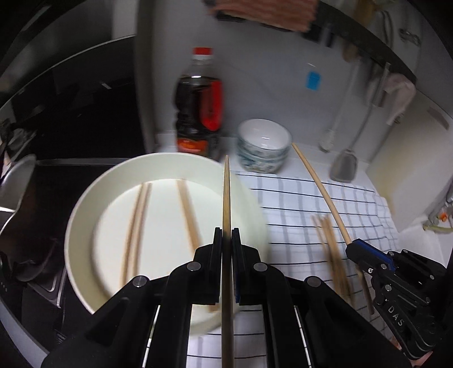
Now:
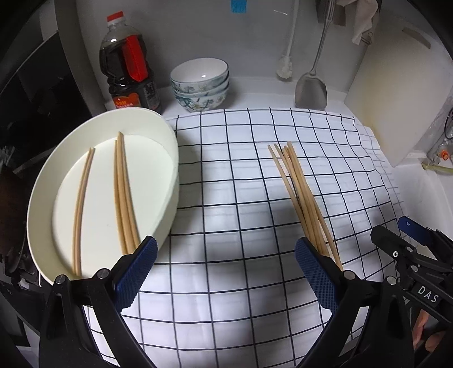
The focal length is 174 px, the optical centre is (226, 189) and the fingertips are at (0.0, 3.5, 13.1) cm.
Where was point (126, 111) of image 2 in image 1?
[197, 158]
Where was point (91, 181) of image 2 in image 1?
[150, 219]
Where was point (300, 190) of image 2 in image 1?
[333, 255]
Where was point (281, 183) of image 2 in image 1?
[320, 248]
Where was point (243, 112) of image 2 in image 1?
[294, 181]
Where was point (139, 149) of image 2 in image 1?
[206, 200]
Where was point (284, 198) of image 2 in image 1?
[322, 261]
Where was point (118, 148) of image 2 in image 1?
[181, 192]
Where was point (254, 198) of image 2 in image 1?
[302, 260]
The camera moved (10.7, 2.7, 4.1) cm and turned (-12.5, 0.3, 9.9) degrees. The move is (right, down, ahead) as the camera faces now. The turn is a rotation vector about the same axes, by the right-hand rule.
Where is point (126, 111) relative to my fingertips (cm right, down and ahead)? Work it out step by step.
Match in image 1: (197, 158)
Lens distortion: too large to triangulate
Depth ≈ 23.8 cm
Right of the camera ≈ -17.1 cm
Down from the camera ≈ -13.3 cm
Offset = (right, down, depth) - fingertips = (-17.1, -13.3, 23.8) - (0.0, 3.5, 13.1) = (-17.1, -16.8, 10.7) cm
Is that point where the fingertips would close? no
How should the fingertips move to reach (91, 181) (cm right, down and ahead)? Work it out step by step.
Match in image 1: (150, 219)
Lens distortion: too large to triangulate
Depth ≈ 22.9 cm
Right of the camera ≈ -22.8 cm
Down from the camera ≈ -1.3 cm
Offset = (right, down, depth) - fingertips = (-22.8, -1.3, 22.9) - (0.0, 3.5, 13.1) = (-22.8, -4.8, 9.8) cm
Is that point where the fingertips would close? no
